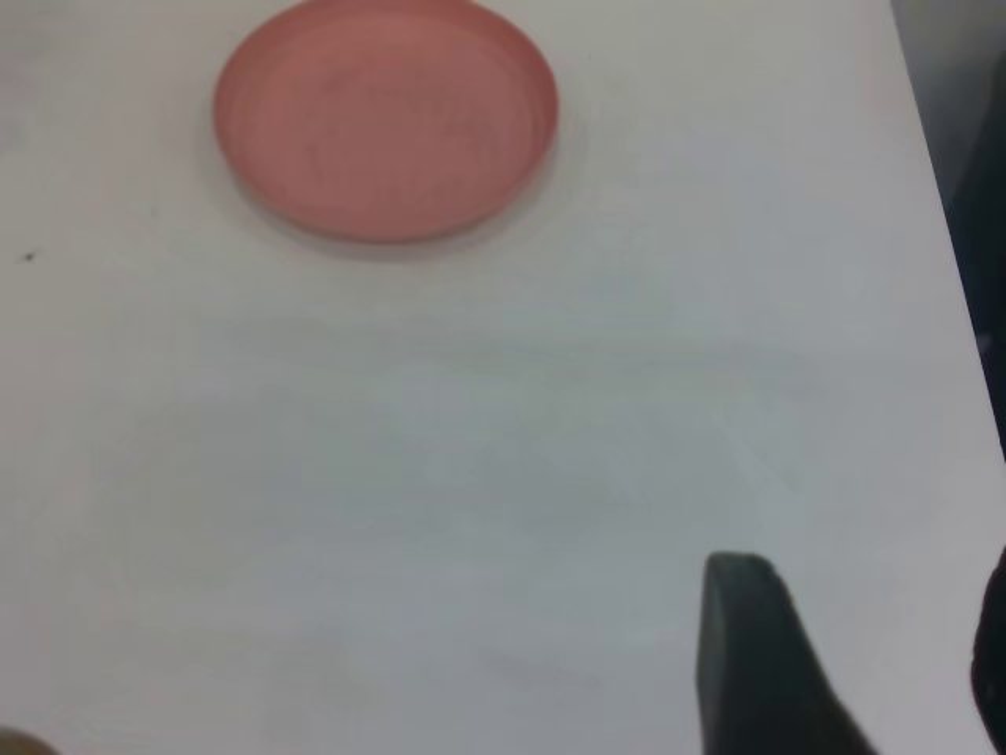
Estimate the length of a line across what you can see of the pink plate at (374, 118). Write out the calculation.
Real span: about 20.2 cm
Edge pixels: (216, 120), (557, 120)
Span in pixels = 557 - 216 = 341 px
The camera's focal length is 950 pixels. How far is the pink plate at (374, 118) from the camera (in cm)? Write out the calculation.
Distance from the camera = focal length * real span / span in pixels = 950 * 20.2 / 341 = 56.3 cm
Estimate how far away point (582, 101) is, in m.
0.608
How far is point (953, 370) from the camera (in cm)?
51.6
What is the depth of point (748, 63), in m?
0.632
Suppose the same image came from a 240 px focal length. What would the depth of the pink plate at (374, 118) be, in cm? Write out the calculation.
Distance from the camera = focal length * real span / span in pixels = 240 * 20.2 / 341 = 14.2 cm
